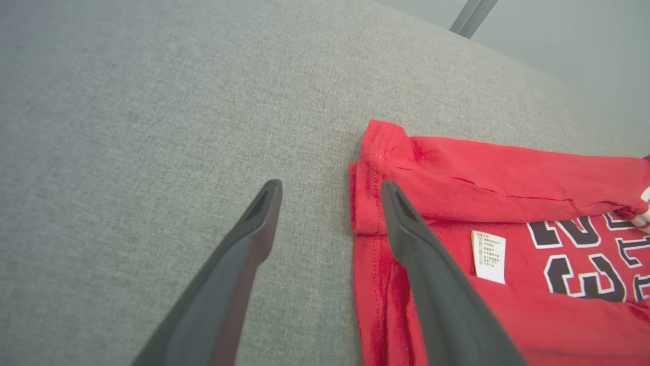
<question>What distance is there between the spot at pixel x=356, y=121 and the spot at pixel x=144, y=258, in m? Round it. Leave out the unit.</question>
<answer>0.16</answer>
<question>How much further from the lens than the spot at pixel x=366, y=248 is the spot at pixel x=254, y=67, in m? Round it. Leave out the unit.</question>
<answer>0.05</answer>
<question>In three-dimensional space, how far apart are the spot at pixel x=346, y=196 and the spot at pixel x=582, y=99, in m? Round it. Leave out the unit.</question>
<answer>0.43</answer>
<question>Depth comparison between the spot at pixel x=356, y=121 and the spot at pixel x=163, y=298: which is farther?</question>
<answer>spot at pixel x=356, y=121</answer>
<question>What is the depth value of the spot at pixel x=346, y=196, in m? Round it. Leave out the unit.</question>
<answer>0.16</answer>
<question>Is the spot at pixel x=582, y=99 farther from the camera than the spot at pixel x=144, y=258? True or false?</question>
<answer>true</answer>
